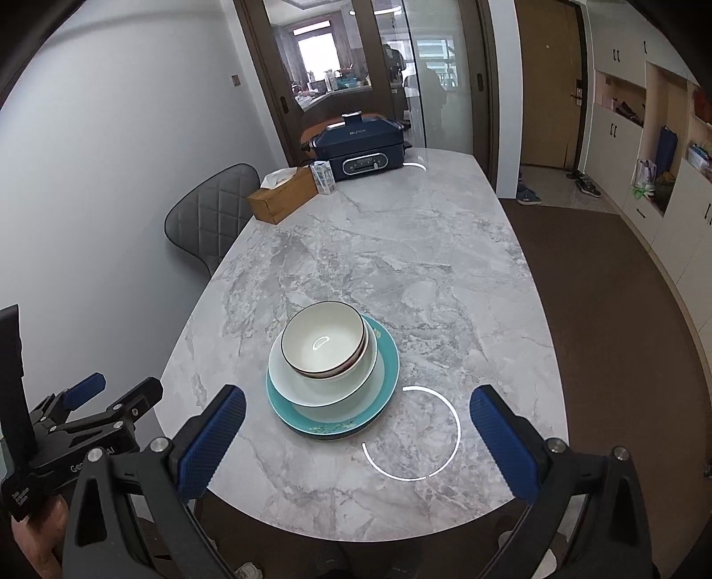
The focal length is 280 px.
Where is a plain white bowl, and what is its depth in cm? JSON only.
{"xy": [325, 338], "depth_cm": 36.3}
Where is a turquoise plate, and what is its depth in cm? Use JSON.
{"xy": [334, 421], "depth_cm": 36.6}
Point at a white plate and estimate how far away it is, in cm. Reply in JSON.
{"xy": [302, 390], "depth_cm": 34.5}
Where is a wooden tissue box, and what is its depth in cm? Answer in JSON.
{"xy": [270, 205], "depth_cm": 74.3}
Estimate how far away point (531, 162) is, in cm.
258.1
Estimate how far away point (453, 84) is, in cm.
155.4
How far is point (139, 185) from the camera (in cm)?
79.8
